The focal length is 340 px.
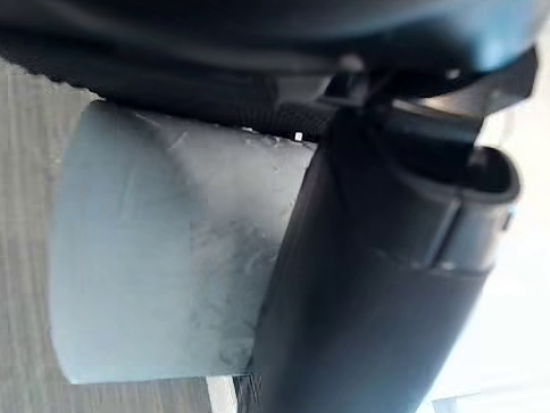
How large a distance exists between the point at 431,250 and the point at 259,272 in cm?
4.1

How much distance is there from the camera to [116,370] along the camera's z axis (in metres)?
0.085

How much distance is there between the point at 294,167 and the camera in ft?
0.286

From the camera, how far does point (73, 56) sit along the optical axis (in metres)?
0.052

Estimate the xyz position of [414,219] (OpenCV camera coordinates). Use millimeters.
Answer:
(20, 2, 49)

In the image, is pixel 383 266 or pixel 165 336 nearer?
pixel 383 266

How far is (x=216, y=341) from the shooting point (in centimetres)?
8.1

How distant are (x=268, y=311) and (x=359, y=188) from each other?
3.5 cm

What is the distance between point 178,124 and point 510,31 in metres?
0.067

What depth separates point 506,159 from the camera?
0.192 ft

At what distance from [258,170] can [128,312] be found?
0.046 meters

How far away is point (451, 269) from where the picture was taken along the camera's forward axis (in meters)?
0.052

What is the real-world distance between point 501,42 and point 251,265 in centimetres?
6.1

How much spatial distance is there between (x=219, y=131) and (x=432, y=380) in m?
0.070

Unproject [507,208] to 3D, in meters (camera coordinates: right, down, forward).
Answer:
(0.034, 0.000, 0.050)

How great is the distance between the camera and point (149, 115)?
0.273ft

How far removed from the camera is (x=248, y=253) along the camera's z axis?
0.080 meters

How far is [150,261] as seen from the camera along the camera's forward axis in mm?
80

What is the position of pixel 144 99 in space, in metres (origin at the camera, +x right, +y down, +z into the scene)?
(-0.027, -0.022, 0.072)

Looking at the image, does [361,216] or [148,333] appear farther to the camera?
[148,333]

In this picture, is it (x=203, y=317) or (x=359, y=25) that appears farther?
(x=203, y=317)
